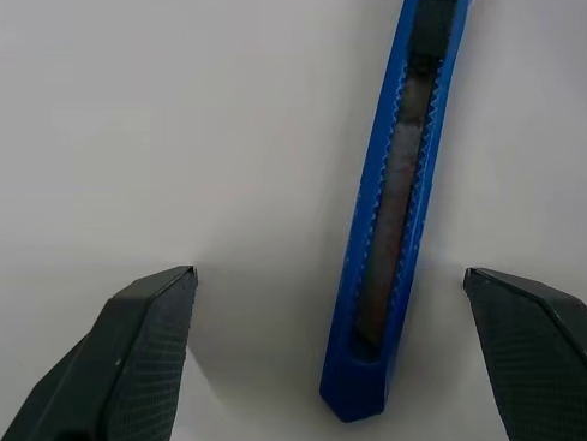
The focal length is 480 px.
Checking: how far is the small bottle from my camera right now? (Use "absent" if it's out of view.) absent
Distance of the blue cutter from the lens? (Use "absent" if it's out of view.) About 9.9 centimeters.
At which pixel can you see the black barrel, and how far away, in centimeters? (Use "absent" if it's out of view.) absent
